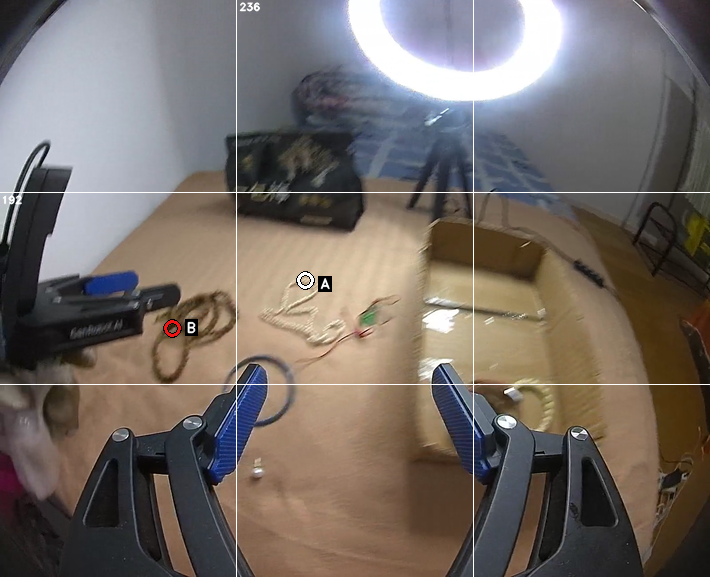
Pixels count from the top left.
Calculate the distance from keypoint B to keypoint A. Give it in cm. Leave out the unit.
17.8
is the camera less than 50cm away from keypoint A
yes
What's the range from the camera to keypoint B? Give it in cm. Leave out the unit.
27.8
